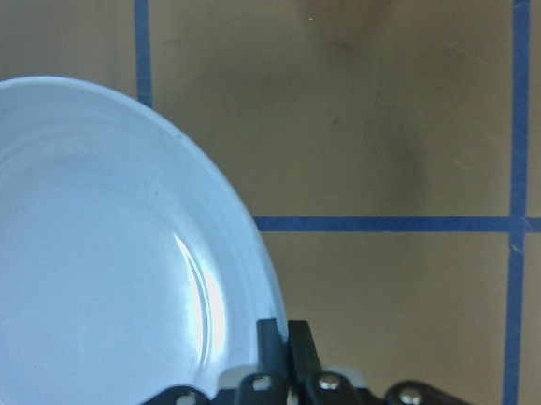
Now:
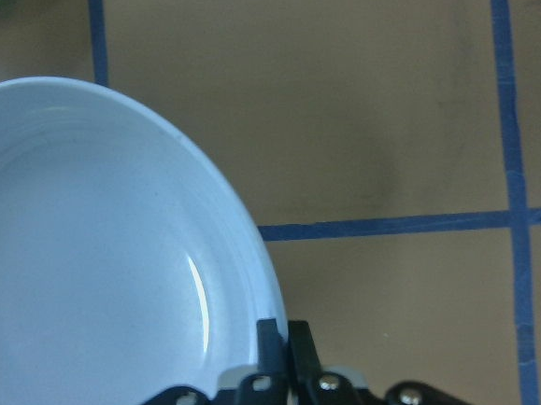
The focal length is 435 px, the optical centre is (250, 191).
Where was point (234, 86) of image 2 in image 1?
out of view
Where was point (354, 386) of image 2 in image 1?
on the gripper
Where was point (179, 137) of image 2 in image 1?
moved
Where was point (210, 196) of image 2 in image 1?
moved
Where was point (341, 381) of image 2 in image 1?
on the gripper
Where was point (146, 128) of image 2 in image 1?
moved
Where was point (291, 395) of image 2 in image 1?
on the gripper
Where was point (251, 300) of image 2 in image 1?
moved
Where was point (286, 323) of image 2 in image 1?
on the gripper
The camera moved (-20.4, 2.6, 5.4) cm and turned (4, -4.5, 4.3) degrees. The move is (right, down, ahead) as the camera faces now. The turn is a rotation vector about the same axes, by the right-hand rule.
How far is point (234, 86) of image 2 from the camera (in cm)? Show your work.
Match in image 1: out of view, so can't triangulate
Depth ≈ 26.3 cm
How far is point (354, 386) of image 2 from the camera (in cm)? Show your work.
Match in image 1: it moves with the camera, so can't triangulate
Depth ≈ 11.3 cm
